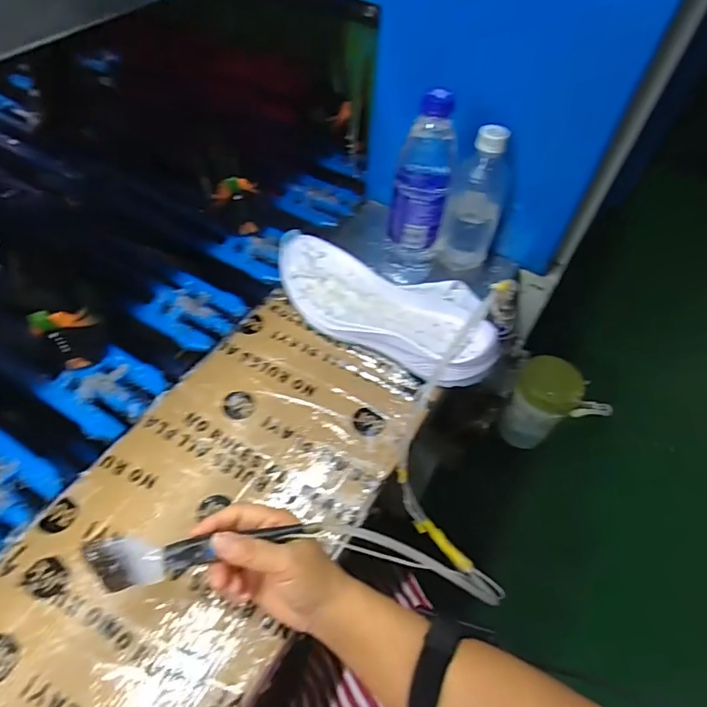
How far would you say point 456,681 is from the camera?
13.58 inches

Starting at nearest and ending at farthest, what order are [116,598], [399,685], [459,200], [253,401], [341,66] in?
[399,685] → [116,598] → [253,401] → [459,200] → [341,66]

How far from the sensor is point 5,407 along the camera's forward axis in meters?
0.828

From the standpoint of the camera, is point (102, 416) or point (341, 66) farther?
point (341, 66)

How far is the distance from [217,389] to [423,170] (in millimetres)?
316

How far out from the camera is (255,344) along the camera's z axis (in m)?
0.562

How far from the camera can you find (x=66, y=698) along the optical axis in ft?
1.190

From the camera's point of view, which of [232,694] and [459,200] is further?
[459,200]

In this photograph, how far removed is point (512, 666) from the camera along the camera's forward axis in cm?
35.6

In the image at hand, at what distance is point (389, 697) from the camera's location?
1.172ft

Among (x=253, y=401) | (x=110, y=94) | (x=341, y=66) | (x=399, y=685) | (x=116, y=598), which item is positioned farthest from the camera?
(x=110, y=94)

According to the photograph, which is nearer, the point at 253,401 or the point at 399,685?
the point at 399,685

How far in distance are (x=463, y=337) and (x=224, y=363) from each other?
0.260 m

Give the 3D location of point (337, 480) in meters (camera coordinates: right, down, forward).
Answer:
(-0.015, 0.121, 0.470)

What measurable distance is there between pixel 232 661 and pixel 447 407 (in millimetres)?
418

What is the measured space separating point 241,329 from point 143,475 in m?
0.195

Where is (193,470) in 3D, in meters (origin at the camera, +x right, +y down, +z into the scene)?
(-0.151, 0.111, 0.469)

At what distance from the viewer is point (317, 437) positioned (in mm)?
498

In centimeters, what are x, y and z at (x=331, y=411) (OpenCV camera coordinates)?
(-2.3, 6.0, 51.9)

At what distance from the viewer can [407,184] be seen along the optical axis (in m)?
0.538

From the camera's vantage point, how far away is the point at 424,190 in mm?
536

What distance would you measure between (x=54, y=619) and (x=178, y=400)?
0.210 meters

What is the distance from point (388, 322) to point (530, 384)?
0.198 metres
